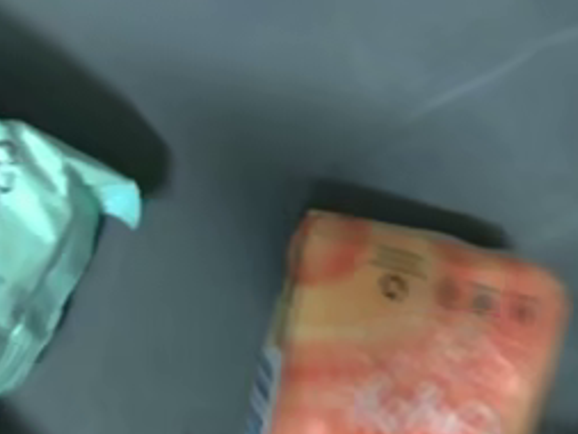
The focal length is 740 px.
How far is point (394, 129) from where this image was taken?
0.155 metres

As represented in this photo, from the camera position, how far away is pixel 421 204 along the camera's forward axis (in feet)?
0.519

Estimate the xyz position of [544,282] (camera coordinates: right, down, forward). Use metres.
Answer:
(0.049, 0.012, 0.137)

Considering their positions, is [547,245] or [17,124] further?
[547,245]

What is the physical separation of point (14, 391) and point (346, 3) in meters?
0.104

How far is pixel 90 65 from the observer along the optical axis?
14.8cm

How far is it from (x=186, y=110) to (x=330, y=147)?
3.0 centimetres

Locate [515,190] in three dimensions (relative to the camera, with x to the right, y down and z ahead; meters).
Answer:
(0.049, -0.006, 0.159)

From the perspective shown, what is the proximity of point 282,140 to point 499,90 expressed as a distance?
0.047 metres

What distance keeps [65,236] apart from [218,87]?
41mm

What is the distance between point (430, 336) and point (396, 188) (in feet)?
0.118

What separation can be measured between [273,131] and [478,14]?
1.91 inches

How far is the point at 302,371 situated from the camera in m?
0.135

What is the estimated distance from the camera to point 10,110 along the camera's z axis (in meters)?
0.148

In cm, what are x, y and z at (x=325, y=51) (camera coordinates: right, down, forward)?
(0.8, -3.3, 15.2)

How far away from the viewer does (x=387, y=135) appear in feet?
0.510

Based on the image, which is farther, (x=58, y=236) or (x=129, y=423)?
(x=129, y=423)

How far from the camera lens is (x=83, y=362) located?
156 millimetres

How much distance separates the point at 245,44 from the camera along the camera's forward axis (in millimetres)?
150

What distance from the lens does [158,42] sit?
0.488 ft

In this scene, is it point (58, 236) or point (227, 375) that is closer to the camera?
point (58, 236)
